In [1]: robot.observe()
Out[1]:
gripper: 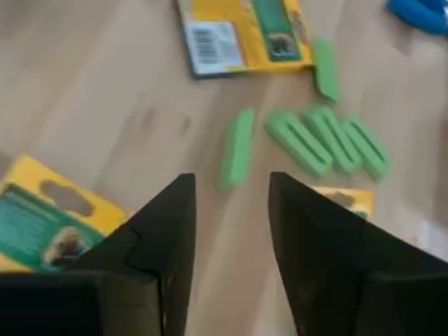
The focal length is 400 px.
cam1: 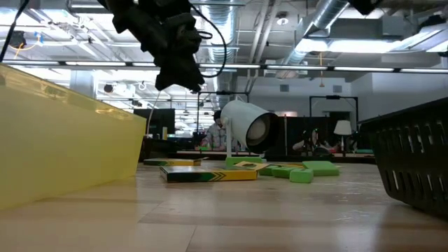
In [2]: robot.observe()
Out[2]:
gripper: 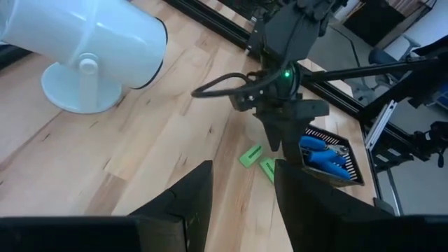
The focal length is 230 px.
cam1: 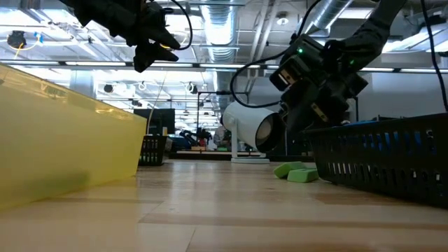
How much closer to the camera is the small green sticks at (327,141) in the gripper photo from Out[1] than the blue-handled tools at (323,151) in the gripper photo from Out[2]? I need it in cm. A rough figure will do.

12 centimetres

